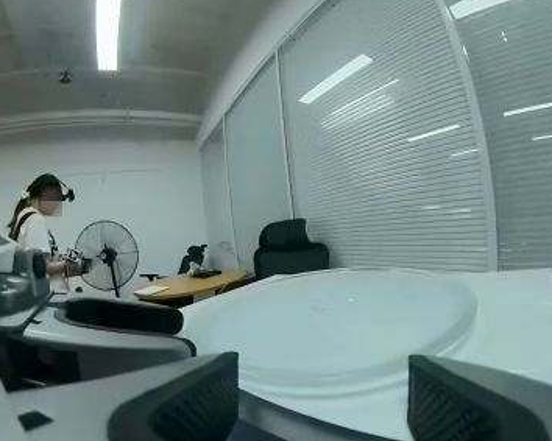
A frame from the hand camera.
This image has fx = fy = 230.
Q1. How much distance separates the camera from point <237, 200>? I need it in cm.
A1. 219.3 cm

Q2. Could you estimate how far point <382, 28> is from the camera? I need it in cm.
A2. 79.7 cm

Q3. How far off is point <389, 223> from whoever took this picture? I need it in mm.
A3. 873 mm

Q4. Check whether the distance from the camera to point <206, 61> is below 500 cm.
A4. yes

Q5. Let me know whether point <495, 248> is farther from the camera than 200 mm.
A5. yes

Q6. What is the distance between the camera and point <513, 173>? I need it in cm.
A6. 46.6 cm

